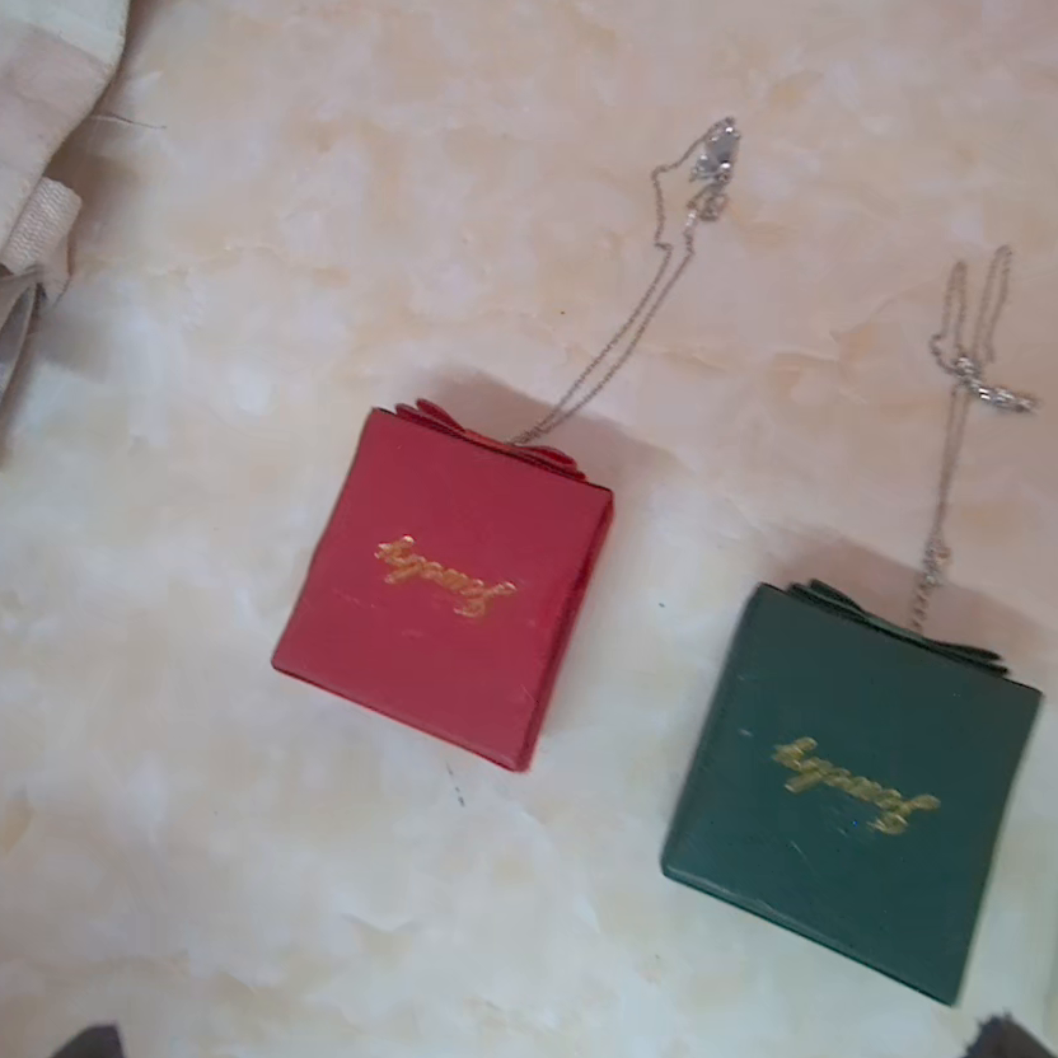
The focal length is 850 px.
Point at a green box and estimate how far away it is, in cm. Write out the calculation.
Position in the image: (852, 782)
Edges: (805, 937), (908, 631)
Span in the image = sqrt((908 - 805)^2 + (937 - 631)^2) = 323 px
Real span: about 8.7 cm
Distance = focal length * real span / span in the image = 850 * 8.7 / 323 = 22.9 cm
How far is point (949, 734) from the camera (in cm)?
24.4
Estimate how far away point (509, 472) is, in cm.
27.1
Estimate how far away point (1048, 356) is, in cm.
29.8
